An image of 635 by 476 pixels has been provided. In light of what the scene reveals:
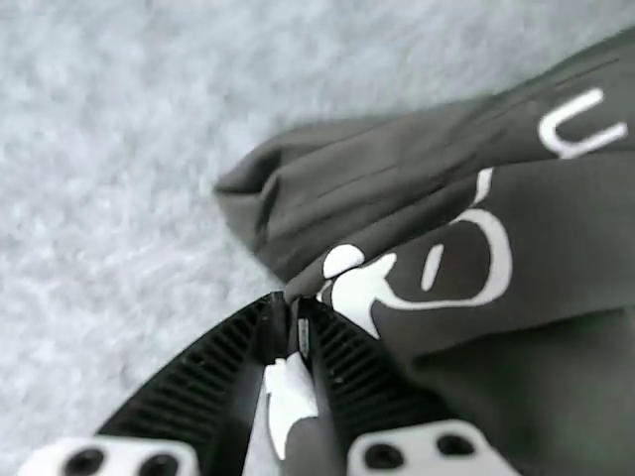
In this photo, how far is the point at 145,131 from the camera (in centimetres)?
11.5

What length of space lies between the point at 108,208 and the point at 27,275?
3.6 cm

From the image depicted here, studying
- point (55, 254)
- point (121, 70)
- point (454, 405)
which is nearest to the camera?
point (454, 405)

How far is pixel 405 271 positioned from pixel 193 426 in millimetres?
65

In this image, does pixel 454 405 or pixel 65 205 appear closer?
pixel 454 405

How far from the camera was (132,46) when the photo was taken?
105 mm

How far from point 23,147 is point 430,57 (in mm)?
104

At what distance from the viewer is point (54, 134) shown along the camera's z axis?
116mm

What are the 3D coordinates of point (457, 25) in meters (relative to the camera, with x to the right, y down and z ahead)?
(0.034, -0.046, 0.101)

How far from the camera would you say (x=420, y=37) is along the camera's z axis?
10.2 centimetres

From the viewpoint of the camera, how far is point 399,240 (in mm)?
121

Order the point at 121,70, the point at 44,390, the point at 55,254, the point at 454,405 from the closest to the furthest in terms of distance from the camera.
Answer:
the point at 454,405
the point at 121,70
the point at 55,254
the point at 44,390

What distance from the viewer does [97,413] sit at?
161mm

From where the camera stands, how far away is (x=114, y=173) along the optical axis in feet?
0.394

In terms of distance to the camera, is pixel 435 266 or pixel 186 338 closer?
pixel 435 266

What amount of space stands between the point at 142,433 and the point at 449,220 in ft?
0.280

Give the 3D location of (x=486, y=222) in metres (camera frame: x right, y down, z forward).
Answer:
(0.045, -0.003, 0.114)

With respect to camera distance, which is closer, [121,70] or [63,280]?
[121,70]

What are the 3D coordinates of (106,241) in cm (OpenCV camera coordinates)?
(-5.7, 0.2, 12.9)

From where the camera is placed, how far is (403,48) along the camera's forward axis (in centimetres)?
10.3

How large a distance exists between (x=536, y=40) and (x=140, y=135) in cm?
9.6

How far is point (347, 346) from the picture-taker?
0.104m
